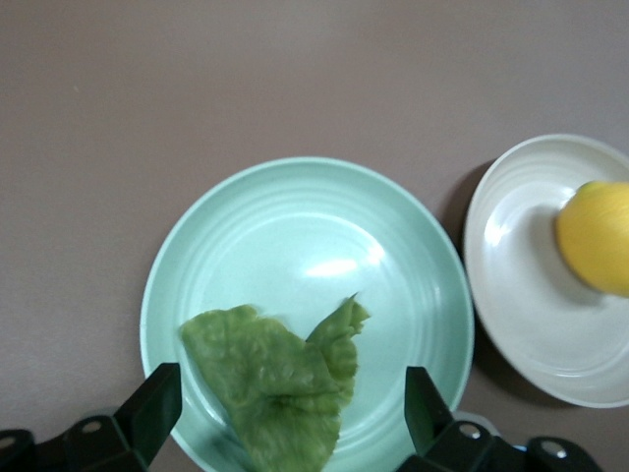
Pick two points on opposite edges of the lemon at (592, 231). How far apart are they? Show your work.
Physical span ≈ 7.7 cm
Edge pixels: (592, 182), (592, 286)
Apparent span = 286 - 182 = 104 px
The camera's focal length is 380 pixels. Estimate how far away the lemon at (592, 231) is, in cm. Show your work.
Depth = focal length × physical span / apparent span = 380 × 7.7 / 104 = 28.1 cm
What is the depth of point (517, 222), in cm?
30.5
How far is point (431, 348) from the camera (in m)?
0.250
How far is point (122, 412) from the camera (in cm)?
11.6
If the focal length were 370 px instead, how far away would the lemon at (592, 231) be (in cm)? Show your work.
Depth = focal length × physical span / apparent span = 370 × 7.7 / 104 = 27.4 cm
